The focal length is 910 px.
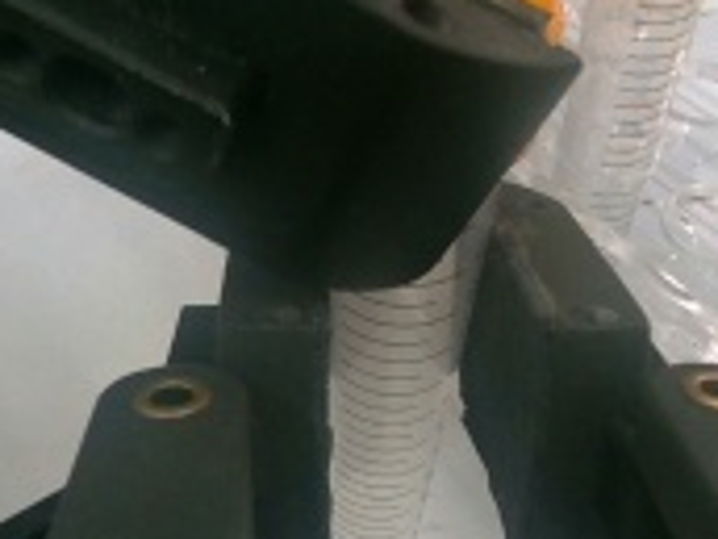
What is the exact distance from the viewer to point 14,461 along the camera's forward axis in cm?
19.9

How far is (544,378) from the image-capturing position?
7.7 cm

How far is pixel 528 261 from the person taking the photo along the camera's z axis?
0.282 feet

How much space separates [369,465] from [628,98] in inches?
2.85

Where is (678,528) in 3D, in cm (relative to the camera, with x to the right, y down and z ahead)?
(2.3, 1.9, 6.6)

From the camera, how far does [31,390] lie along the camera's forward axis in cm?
21.1

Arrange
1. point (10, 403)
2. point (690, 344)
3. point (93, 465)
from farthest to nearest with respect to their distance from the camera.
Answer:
point (10, 403), point (690, 344), point (93, 465)

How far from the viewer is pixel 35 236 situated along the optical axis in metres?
0.24

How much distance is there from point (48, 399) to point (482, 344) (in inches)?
5.77

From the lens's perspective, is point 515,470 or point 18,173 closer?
point 515,470

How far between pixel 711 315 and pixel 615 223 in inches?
0.98

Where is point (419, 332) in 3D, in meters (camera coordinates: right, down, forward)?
(0.006, 0.006, 0.091)

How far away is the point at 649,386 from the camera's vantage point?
0.250ft

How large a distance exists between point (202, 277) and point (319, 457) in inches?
6.25

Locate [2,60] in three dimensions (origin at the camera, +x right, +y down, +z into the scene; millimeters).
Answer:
(-27, -16, 68)

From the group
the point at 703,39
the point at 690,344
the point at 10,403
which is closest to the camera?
the point at 690,344

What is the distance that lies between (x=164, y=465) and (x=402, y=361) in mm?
34

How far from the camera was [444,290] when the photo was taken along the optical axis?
89 mm

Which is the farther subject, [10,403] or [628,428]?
[10,403]

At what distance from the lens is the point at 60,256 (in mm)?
238

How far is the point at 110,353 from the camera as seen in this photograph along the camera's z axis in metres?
0.22
